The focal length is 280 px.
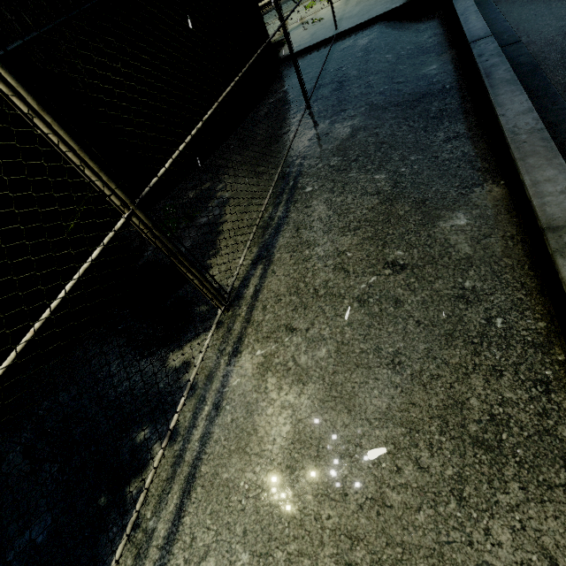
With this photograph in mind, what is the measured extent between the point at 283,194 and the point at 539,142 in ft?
9.80

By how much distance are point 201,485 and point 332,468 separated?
106cm

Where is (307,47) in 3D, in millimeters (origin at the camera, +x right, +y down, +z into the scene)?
(769, -7456, 8953)

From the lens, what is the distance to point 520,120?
3084mm

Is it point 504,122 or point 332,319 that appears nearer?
point 332,319

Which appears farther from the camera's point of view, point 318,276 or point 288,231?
point 288,231

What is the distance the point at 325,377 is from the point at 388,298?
3.17 feet

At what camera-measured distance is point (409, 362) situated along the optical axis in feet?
7.57

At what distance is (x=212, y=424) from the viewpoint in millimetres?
2506

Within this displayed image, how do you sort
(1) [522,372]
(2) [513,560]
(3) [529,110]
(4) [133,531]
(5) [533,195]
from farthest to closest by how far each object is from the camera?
(3) [529,110] > (5) [533,195] > (4) [133,531] > (1) [522,372] > (2) [513,560]

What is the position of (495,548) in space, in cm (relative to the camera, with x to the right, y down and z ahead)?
(122, 153, 163)

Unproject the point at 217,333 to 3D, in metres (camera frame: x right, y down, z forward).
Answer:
(-0.72, 0.56, 3.14)

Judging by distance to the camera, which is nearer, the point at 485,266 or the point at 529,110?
the point at 485,266

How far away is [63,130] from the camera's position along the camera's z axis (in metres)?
1.84

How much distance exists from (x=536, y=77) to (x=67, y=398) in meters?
7.34

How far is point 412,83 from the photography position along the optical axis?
534 cm

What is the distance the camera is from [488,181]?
3.30 meters

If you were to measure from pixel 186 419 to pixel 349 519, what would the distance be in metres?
1.59

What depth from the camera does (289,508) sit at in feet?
6.34

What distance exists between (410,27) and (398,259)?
826 centimetres

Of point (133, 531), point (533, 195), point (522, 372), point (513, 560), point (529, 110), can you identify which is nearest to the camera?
point (513, 560)

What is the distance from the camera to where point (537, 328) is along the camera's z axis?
2223mm

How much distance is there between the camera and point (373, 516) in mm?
1791
